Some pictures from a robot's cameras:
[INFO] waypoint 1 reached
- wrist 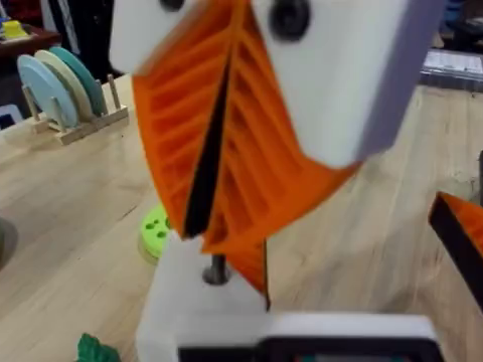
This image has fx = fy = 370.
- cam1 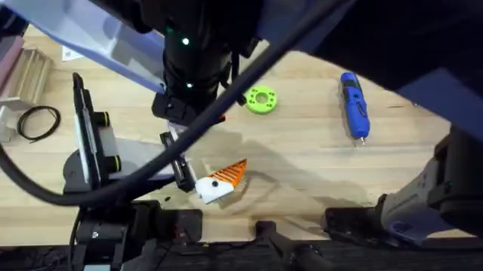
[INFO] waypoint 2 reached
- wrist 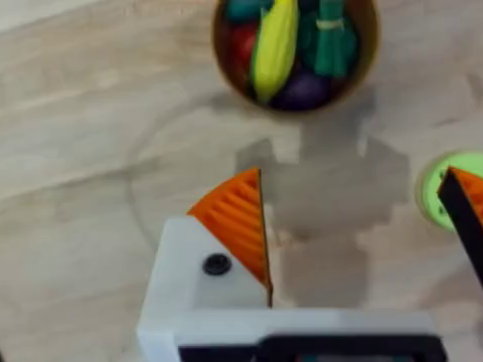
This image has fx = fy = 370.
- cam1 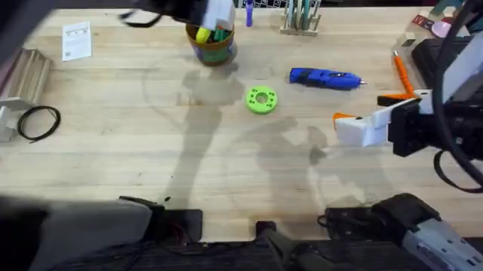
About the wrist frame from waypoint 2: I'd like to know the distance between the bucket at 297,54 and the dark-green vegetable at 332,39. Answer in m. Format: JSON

{"answer_m": 0.035}

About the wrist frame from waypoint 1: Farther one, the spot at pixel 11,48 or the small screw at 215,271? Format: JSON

{"answer": "spot at pixel 11,48"}

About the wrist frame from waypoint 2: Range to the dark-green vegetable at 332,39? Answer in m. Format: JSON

{"answer_m": 0.342}

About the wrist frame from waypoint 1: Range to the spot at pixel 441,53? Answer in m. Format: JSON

{"answer_m": 0.841}

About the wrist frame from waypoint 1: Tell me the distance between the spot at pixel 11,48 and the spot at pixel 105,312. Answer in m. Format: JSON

{"answer_m": 1.451}

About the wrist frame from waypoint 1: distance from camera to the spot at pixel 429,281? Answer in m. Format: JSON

{"answer_m": 0.347}

